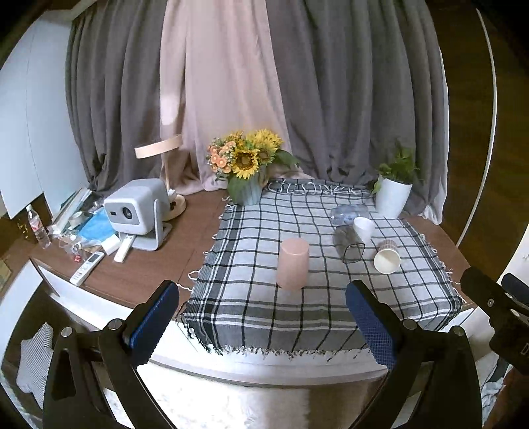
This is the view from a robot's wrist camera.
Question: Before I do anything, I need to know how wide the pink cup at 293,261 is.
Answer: I'd estimate 6.4 centimetres.

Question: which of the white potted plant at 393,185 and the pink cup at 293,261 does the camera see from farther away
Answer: It's the white potted plant.

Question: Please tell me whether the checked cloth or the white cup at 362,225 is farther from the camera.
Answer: The white cup is farther.

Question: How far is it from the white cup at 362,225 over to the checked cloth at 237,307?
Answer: Around 40.6 centimetres, point to point.

